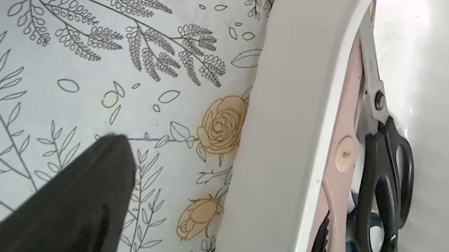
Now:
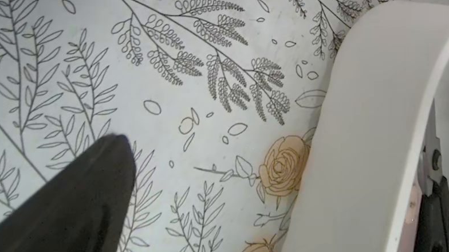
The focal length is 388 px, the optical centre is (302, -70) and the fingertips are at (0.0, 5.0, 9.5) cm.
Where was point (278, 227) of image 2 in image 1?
[222, 182]
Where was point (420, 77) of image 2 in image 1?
[339, 26]
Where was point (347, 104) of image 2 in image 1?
[279, 63]
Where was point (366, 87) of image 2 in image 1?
[295, 45]
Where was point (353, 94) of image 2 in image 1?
[284, 52]
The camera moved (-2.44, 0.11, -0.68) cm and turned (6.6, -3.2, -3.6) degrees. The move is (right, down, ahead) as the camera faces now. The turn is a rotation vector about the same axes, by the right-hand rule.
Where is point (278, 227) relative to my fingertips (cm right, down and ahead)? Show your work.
In image 1: (222, 182)
Lens distortion: small
Without the rotation = (222, 182) rotated by (-6.6, 3.2, 3.6) degrees = (220, 242)
Parallax in x = 220 − 278 = -58 px
Pixels from centre = 220 − 302 = -82 px
Depth = (focal length × move right − pixels from centre × move ahead) ÷ parallax = (388 × (-2.44) − (-82) × (-0.68)) ÷ (-58) = (-946.72 − 55.76) ÷ (-58) = -1002.48 ÷ (-58) = 17.3 cm
Right of the camera ≈ -1.1 cm
Down from the camera ≈ 12.5 cm
From the fingertips = (right, down, depth) − fingertips = (-1.1, 12.5, 17.3) − (0.0, 5.0, 9.5) = (-1.1, 7.5, 7.8) cm
If I closed now, would that point be between the fingertips? no
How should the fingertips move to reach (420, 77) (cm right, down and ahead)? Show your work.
In image 1: (339, 26)
Lens distortion: small
Without the rotation = (339, 26) rotated by (-6.6, 3.2, 3.6) degrees = (355, 79)
Parallax in x = 355 − 420 = -65 px
Pixels from centre = 355 − 302 = 53 px
Depth = (focal length × move right − pixels from centre × move ahead) ÷ parallax = (388 × (-2.44) − 53 × (-0.68)) ÷ (-65) = (-946.72 − (-36.04)) ÷ (-65) = -910.68 ÷ (-65) = 14.0 cm
Right of the camera ≈ 4.2 cm
Down from the camera ≈ 5.0 cm
From the fingertips = (right, down, depth) − fingertips = (4.2, 5.0, 14.0) − (0.0, 5.0, 9.5) = (4.2, 0.0, 4.5) cm
If I closed now, would that point be between the fingertips? no
